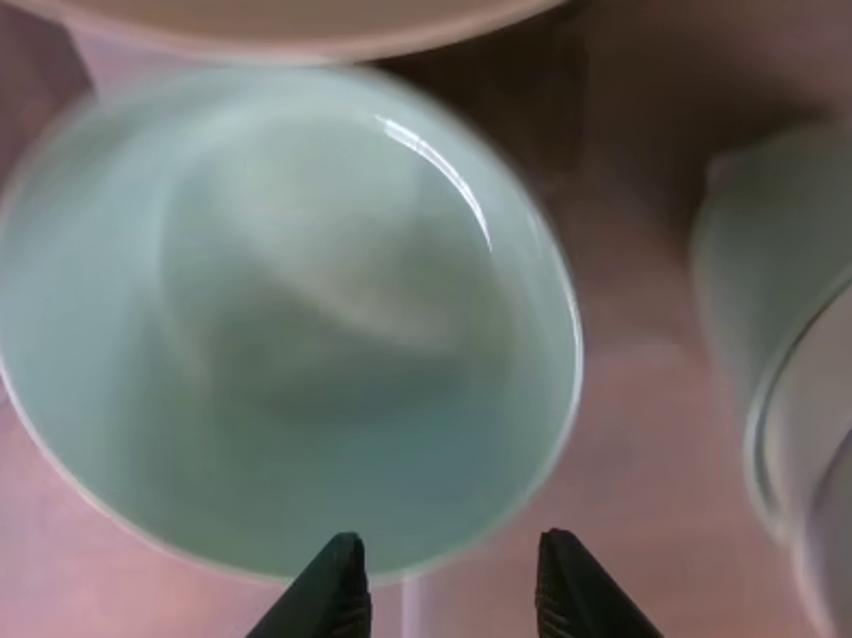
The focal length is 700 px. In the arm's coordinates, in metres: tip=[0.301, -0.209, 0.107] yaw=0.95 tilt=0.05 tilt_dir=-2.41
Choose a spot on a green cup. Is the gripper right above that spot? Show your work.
Green cup: pixel (281, 309)
Where the gripper would land: (476, 276)
Offset right in the image ~ -0.054 m
Offset up in the image ~ -0.010 m
Image right, in the arm's axes = (cos(yaw), sin(yaw)) = (cos(0.95), sin(0.95)) = (0.582, 0.813)
Image up, in the arm's axes = (-sin(yaw), cos(yaw)) = (-0.813, 0.582)
Move = offset right * image right + offset up * image up = -0.054 * (0.582, 0.813) + (-0.010) * (-0.813, 0.582) = (-0.023, -0.050) m
Target = tip + move = (0.301, -0.209) + (-0.023, -0.050) = (0.278, -0.259) m
Distance to move = sqrt((-0.023)**2 + (-0.050)**2) = 0.055 m
Lined up (within 0.02 m)? 0.055 >= 0.02, so no
